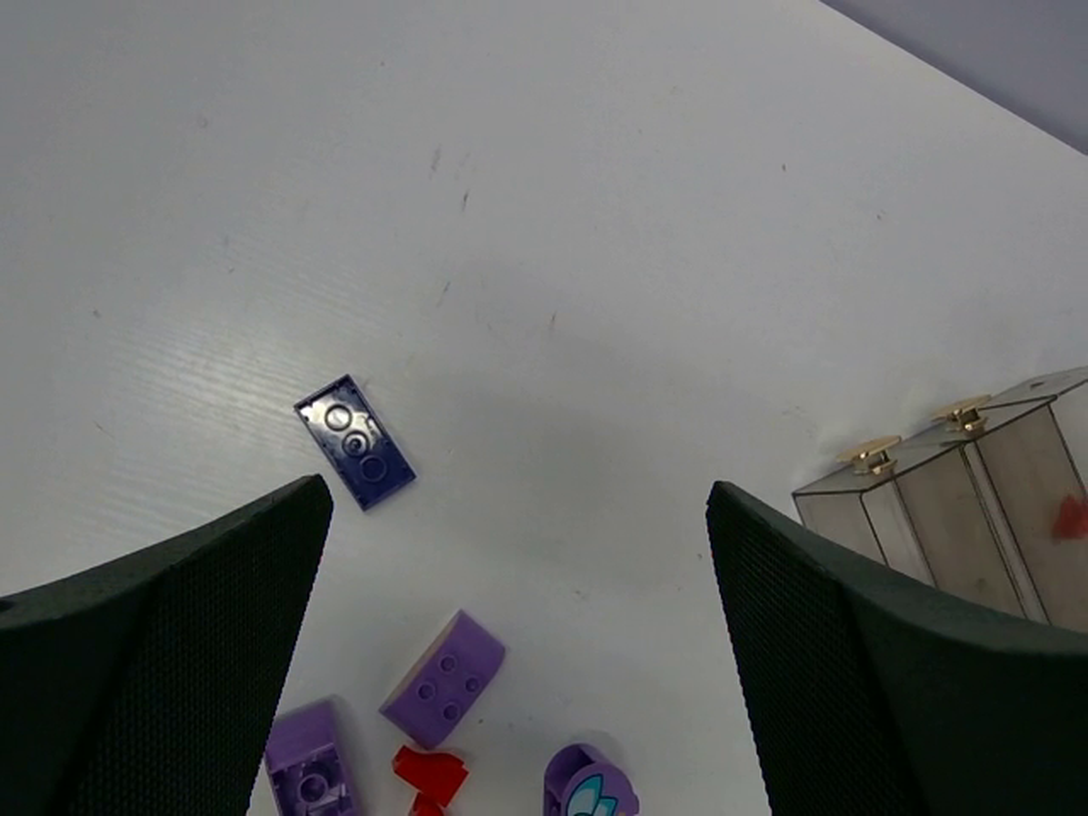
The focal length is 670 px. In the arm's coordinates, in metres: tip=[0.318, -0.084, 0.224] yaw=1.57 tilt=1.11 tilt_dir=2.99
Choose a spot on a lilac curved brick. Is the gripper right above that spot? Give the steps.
Lilac curved brick: at (583, 782)
Going straight down, the gripper lands at: (415, 522)
Error right in the image ~ 0.083 m
Error up in the image ~ -0.123 m
Image right, in the arm's axes = (cos(yaw), sin(yaw)) = (cos(1.57), sin(1.57)) = (0.001, 1.000)
Image up, in the arm's axes = (-sin(yaw), cos(yaw)) = (-1.000, 0.001)
Move = error right * image right + error up * image up = 0.083 * (0.001, 1.000) + (-0.123) * (-1.000, 0.001) = (0.123, 0.083) m
New position = tip + move = (0.318, -0.084) + (0.123, 0.083) = (0.441, -0.001) m
Length of the move = sqrt(0.123**2 + 0.083**2) = 0.148 m
Lined up (within 0.02 m)? 0.148 >= 0.02, so no
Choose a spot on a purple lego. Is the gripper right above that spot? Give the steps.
Purple lego: at (454, 670)
Going straight down, the gripper lands at: (415, 522)
Error right in the image ~ 0.020 m
Error up in the image ~ -0.071 m
Image right, in the arm's axes = (cos(yaw), sin(yaw)) = (cos(1.57), sin(1.57)) = (0.001, 1.000)
Image up, in the arm's axes = (-sin(yaw), cos(yaw)) = (-1.000, 0.001)
Move = error right * image right + error up * image up = 0.020 * (0.001, 1.000) + (-0.071) * (-1.000, 0.001) = (0.071, 0.020) m
New position = tip + move = (0.318, -0.084) + (0.071, 0.020) = (0.389, -0.064) m
Length of the move = sqrt(0.071**2 + 0.020**2) = 0.074 m
Lined up (within 0.02 m)? 0.074 >= 0.02, so no
